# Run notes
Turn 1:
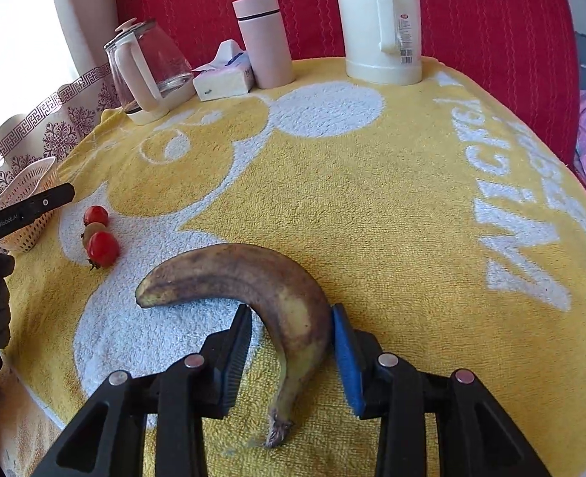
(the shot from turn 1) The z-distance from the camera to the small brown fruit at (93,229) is 187 mm.
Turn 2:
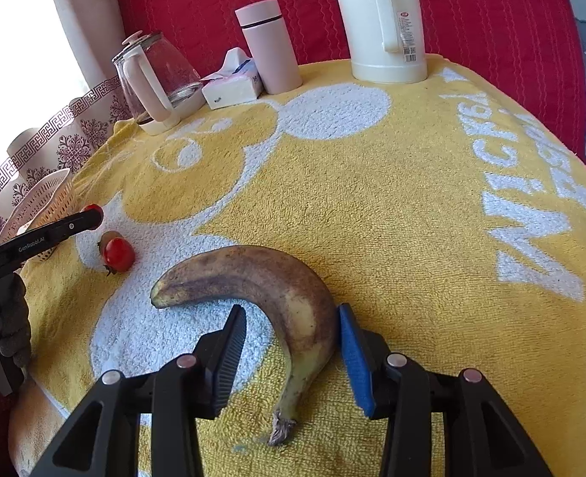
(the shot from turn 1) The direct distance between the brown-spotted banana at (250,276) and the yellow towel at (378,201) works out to 101 mm.
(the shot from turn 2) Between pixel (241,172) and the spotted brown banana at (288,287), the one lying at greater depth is pixel (241,172).
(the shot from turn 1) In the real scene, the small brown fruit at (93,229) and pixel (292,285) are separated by 196 mm, point to point.
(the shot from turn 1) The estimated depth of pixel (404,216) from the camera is 158 mm.
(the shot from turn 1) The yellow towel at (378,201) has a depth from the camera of 169 mm.
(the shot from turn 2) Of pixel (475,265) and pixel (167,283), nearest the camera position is pixel (475,265).
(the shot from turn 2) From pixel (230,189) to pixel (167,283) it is 109 mm.
